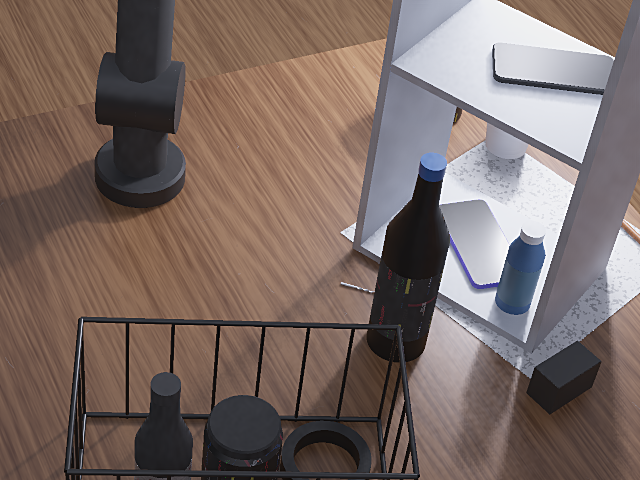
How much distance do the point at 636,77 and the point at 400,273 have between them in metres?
0.348

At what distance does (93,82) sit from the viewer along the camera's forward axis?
11.020ft

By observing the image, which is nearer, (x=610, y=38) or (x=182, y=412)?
(x=182, y=412)

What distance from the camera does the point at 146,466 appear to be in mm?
1402

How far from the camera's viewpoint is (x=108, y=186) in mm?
1838

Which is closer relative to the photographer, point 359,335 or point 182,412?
point 182,412

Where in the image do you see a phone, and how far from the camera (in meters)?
[476,241], 1.842 meters

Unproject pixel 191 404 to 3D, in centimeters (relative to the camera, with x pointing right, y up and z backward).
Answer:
(-15.2, -19.5, -162.5)

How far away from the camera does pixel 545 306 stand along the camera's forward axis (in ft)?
5.489

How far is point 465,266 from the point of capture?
1.807 metres

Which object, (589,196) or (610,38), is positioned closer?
(589,196)

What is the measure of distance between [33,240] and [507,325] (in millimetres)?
625

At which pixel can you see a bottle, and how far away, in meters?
[163, 431], 1.376 meters

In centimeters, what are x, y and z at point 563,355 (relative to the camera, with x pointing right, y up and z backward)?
(29.7, -14.1, -167.1)

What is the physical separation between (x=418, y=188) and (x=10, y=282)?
551mm

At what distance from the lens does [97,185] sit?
6.118 ft

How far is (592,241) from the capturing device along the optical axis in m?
1.706

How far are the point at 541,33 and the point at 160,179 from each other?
541 millimetres

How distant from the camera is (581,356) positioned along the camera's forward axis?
1.672 metres
